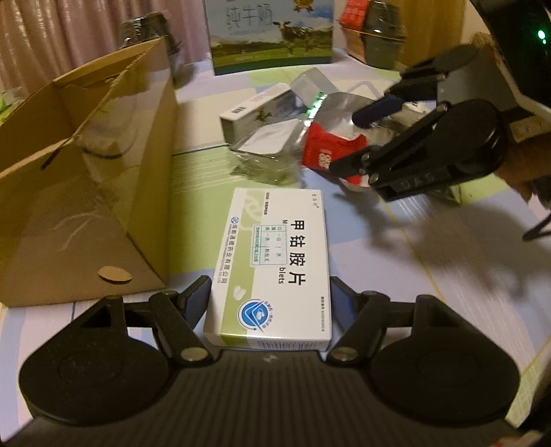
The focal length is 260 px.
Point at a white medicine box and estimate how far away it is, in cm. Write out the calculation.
Location: (276, 261)
Edges: (216, 268), (328, 269)
Apparent size = √((328 - 216)² + (269 - 268)²) = 112 px
True size ≈ 6.8 cm
Distance from the camera = focal length · true size / apparent size = 260 · 6.8 / 112 = 15.8 cm
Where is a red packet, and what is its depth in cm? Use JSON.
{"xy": [324, 151], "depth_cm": 21.2}
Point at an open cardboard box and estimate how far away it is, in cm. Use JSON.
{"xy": [86, 172], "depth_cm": 9.0}
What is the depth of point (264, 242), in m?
0.17
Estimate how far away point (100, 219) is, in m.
0.11
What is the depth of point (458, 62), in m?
0.12
